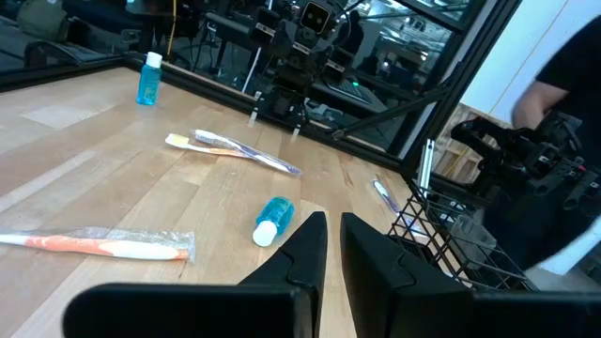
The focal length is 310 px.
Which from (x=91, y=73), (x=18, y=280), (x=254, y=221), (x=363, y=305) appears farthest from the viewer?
(x=91, y=73)

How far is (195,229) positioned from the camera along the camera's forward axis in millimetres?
333

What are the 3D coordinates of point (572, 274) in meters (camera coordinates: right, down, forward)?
(2.807, 1.070, 3.136)

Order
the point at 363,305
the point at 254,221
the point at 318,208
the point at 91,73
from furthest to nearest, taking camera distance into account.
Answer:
the point at 91,73 → the point at 318,208 → the point at 254,221 → the point at 363,305

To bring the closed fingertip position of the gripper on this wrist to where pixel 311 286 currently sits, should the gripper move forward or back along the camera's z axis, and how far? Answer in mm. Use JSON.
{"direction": "back", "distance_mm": 52}

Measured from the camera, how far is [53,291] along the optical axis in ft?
0.72

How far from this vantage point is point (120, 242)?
0.27 meters

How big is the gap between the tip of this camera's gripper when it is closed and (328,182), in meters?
0.47

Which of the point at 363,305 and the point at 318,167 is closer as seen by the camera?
the point at 363,305

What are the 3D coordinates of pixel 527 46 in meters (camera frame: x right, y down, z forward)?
(2.369, -1.329, 3.177)

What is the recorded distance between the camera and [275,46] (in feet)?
1.78

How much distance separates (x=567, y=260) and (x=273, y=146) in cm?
379.2

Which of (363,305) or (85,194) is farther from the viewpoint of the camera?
(85,194)

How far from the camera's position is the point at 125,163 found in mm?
381

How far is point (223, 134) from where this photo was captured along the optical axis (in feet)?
1.90

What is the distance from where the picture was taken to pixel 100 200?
1.023 ft

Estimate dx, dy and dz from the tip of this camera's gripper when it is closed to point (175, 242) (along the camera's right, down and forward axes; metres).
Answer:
(-0.138, 0.051, 0.192)

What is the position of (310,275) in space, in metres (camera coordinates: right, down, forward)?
(0.001, 0.021, 0.062)

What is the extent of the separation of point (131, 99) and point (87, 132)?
0.542 ft

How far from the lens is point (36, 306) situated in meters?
0.21

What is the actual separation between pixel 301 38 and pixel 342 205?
30.3cm

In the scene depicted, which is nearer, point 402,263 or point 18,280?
point 402,263

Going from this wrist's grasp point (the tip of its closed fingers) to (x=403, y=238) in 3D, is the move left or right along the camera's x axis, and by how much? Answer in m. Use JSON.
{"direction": "right", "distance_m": 0.145}

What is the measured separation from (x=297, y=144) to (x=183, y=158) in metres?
0.30

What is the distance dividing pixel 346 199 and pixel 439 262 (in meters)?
0.18

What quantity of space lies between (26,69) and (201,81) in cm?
35.6

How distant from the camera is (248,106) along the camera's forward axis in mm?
745
